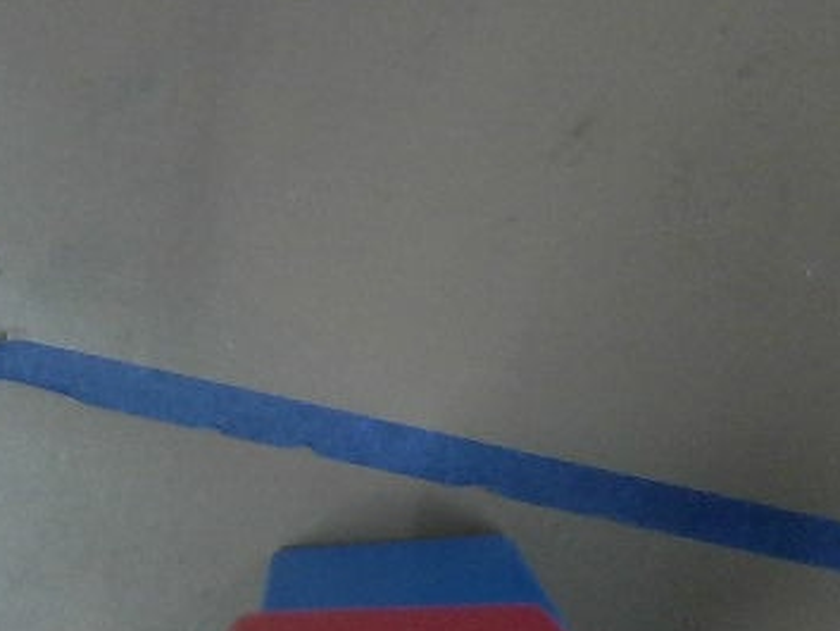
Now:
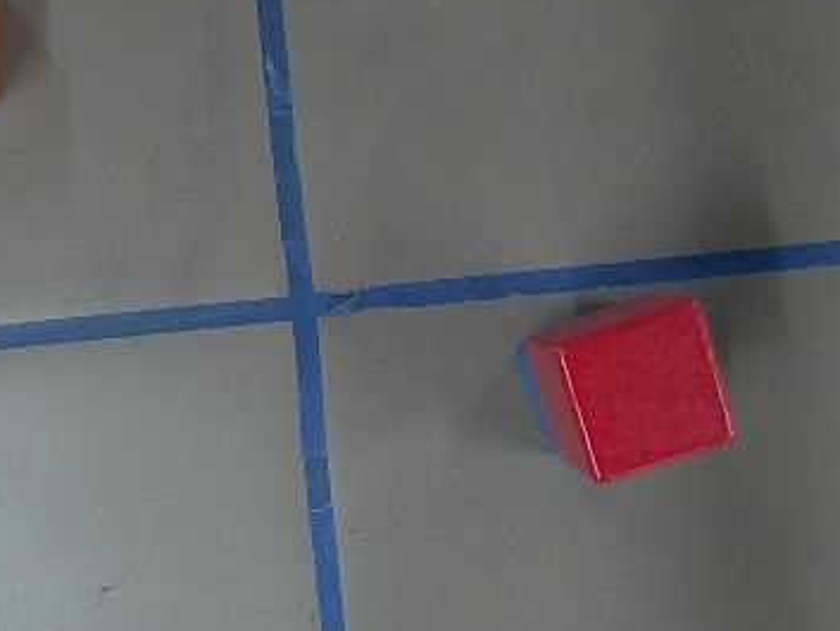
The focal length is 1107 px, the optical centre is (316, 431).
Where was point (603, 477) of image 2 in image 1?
out of view
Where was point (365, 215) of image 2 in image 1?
[47, 191]
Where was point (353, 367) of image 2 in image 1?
out of view
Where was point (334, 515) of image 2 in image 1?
out of view
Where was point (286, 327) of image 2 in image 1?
out of view
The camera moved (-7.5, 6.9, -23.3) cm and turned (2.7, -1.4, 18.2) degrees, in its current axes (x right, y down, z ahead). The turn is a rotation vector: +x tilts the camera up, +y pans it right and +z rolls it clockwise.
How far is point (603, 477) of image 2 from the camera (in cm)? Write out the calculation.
Same point in image 1: out of view, so can't triangulate
Depth ≈ 36.3 cm
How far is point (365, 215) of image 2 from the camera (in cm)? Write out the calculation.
Same point in image 1: (47, 191)
Lens distortion: small
Without the rotation = (47, 191) rotated by (-2.7, 1.4, -18.2) degrees = (24, 336)
Shift in x = 24 - 365 = -341 px
Pixels from centre = 24 - 316 = -292 px
Depth = (focal length · move right - pixels from centre · move ahead) / shift = (1107 · (-7.5) - (-292) · (-23.3)) / (-341) = (-8302.5 - 6803.6) / (-341) = -15106.1 / (-341) = 44.3 cm
